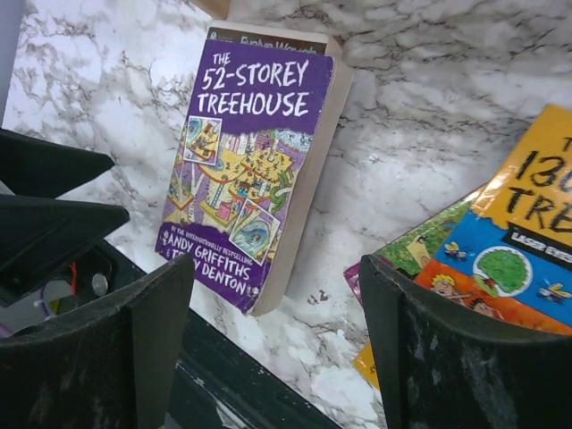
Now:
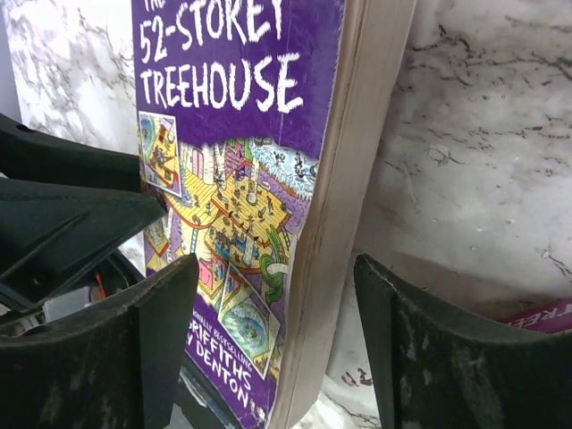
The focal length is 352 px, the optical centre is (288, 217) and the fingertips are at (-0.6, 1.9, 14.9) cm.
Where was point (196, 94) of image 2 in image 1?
[242, 107]
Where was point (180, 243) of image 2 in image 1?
[206, 195]
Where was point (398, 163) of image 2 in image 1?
[353, 162]
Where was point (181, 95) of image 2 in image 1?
[230, 107]
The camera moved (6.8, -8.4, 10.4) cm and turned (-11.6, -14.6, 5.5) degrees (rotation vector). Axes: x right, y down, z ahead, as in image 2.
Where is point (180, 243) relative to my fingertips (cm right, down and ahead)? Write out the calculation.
Same point in image 1: (206, 195)
Lens distortion: small
With the camera's turn undone = (206, 195) rotated by (11.6, 14.6, -5.5) degrees = (291, 127)
Parallax in y = 127 - 243 = -116 px
Pixels from centre = 127 - 217 = -90 px
Depth = (focal length × move down - pixels from centre × move ahead) / parallax = (352 × (-8.4) - (-90) × 10.4) / (-116) = (-2956.8 - (-936)) / (-116) = -2020.8 / (-116) = 17.4 cm
Right of the camera = (x - centre x) × depth / focal length = (180 - 288) × 17.4 / 352 = -5.3 cm
Down from the camera = (y - centre y) × depth / focal length = (243 - 217) × 17.4 / 352 = 1.3 cm
Offset = (right, down, depth) - fingertips = (-5.3, 1.3, 17.4) - (-0.6, 1.9, 14.9) = (-4.7, -0.6, 2.5) cm
Between the fingers? no
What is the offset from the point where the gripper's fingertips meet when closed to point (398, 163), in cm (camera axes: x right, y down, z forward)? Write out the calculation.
Same point in image 1: (353, 162)
Lens distortion: small
With the camera's turn undone = (353, 162) rotated by (11.6, 14.6, -5.5) degrees = (450, 65)
Parallax in y = 65 - 163 = -98 px
Pixels from centre = 65 - 217 = -152 px
Depth = (focal length × move down - pixels from centre × move ahead) / parallax = (352 × (-8.4) - (-152) × 10.4) / (-98) = (-2956.8 - (-1580.8)) / (-98) = -1376 / (-98) = 14.0 cm
Right of the camera = (x - centre x) × depth / focal length = (398 - 288) × 14.0 / 352 = 4.4 cm
Down from the camera = (y - centre y) × depth / focal length = (163 - 217) × 14.0 / 352 = -2.1 cm
Offset = (right, down, depth) - fingertips = (4.4, -2.1, 14.0) - (-0.6, 1.9, 14.9) = (5.0, -4.0, -0.9) cm
Between the fingers? no
